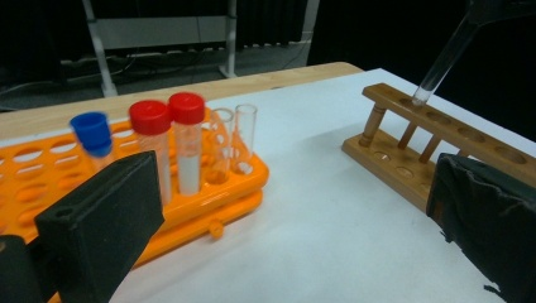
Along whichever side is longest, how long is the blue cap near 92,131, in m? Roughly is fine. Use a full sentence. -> Lengthwise, the blue cap near 92,131 comes in at around 0.02 m.
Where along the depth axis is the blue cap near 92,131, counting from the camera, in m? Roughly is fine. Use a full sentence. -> The camera sees the blue cap near 92,131 at a depth of 0.13 m.
